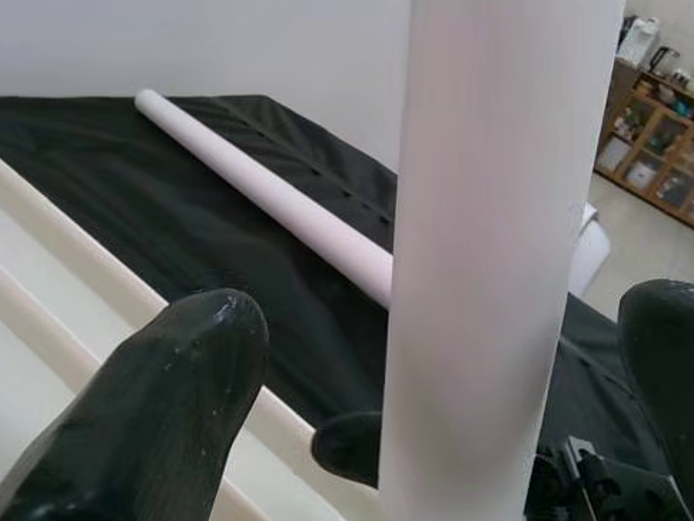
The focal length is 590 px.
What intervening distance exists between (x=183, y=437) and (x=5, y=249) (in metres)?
0.321

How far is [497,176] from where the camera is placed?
97mm

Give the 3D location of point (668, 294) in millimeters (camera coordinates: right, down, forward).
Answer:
(50, 5, 88)

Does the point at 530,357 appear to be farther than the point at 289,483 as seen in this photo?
No

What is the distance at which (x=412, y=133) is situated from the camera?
10.4cm

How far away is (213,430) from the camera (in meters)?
0.079

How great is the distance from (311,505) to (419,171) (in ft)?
0.665

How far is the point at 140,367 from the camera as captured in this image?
7.0 centimetres

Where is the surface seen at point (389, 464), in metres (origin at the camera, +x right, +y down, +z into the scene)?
(0.009, 0.044, 0.126)

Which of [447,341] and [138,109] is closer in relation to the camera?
[447,341]

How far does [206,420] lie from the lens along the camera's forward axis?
0.076m

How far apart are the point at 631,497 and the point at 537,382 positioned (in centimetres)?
8.3

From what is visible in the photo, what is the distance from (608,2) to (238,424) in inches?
3.49

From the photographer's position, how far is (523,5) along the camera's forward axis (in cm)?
8.9

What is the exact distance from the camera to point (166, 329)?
0.078m

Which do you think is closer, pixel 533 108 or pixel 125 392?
pixel 125 392

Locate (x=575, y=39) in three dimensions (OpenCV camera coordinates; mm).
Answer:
(36, -35, 91)

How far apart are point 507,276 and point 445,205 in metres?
0.017

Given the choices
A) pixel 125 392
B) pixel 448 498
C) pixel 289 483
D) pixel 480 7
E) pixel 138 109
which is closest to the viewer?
pixel 125 392

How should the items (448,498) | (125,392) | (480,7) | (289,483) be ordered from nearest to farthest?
(125,392) < (480,7) < (448,498) < (289,483)

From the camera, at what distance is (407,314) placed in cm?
11.0

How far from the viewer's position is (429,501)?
12.1 centimetres

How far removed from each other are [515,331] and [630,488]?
96mm
